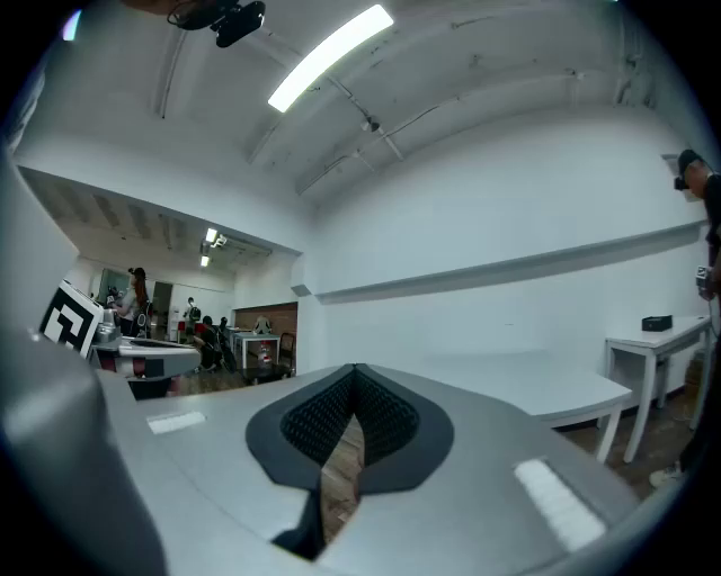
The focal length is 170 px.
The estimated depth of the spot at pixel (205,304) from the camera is 4.55 m.
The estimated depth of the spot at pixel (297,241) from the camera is 2.35 m.
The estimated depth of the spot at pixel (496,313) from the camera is 1.09 m.
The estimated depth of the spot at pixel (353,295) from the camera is 2.02 m.
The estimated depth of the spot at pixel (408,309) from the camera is 1.56 m.
